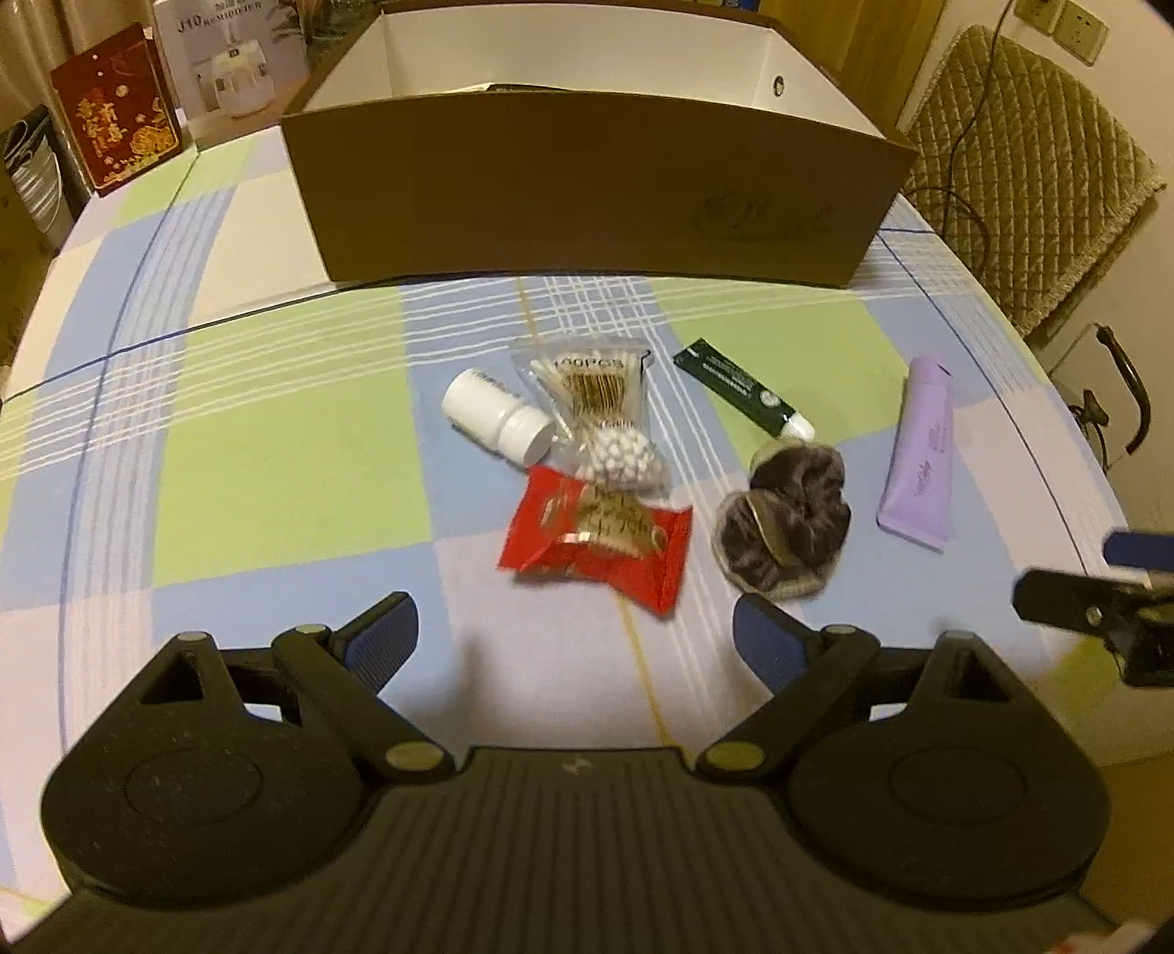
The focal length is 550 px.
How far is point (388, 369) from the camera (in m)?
0.27
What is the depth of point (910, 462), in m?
0.24
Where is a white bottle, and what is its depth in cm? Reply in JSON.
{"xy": [483, 409], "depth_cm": 23.0}
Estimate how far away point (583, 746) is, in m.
0.19
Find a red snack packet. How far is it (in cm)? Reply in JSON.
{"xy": [577, 528], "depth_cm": 20.1}
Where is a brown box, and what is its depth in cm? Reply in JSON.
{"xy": [687, 144], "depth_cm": 22.9}
